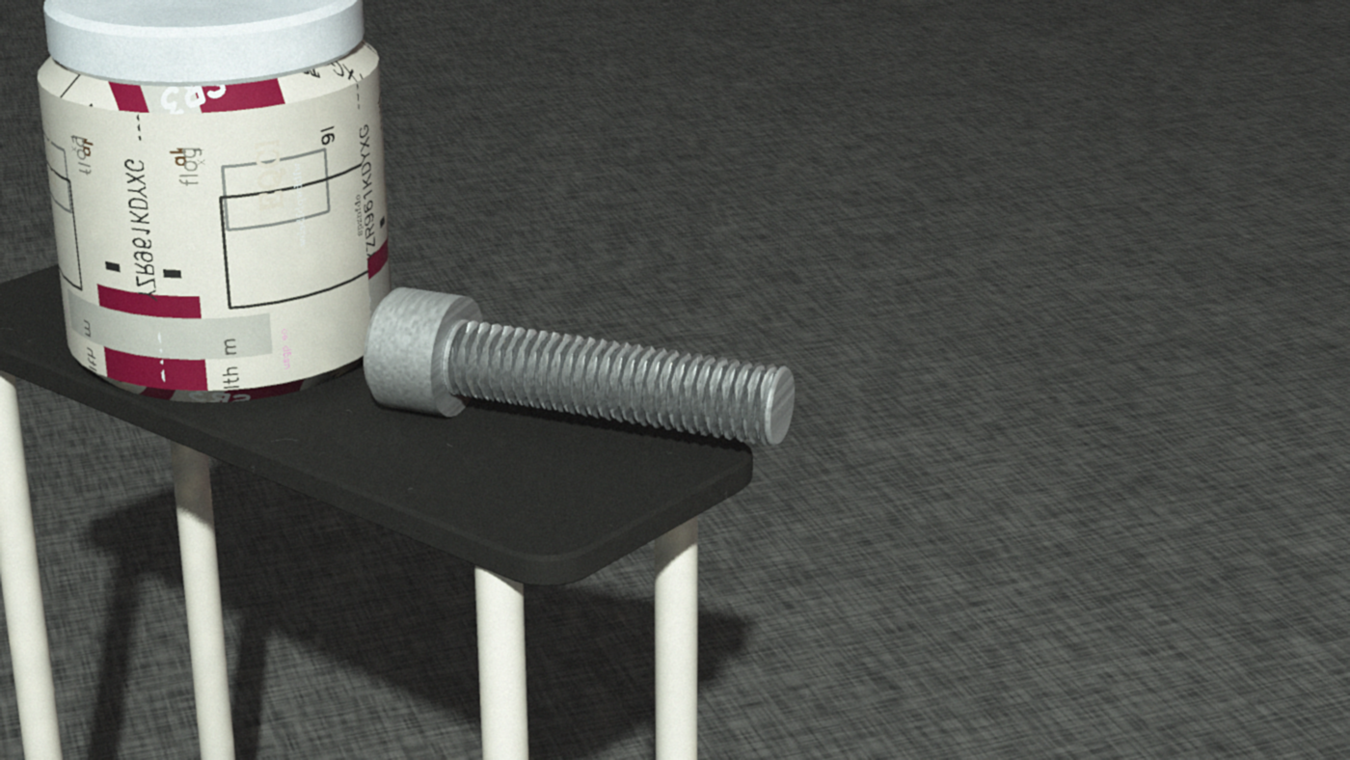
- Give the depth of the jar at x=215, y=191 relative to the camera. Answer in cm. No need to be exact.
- about 58 cm
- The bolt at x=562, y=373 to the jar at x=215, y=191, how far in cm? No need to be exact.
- about 10 cm
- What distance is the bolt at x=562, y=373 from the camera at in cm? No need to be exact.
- about 57 cm
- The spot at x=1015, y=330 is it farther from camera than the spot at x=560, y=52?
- no
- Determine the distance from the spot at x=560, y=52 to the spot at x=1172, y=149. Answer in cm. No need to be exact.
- about 48 cm
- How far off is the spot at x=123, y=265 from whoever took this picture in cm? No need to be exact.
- about 59 cm
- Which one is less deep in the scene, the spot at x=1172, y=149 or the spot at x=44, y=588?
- the spot at x=44, y=588
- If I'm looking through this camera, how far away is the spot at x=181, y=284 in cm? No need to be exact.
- about 59 cm
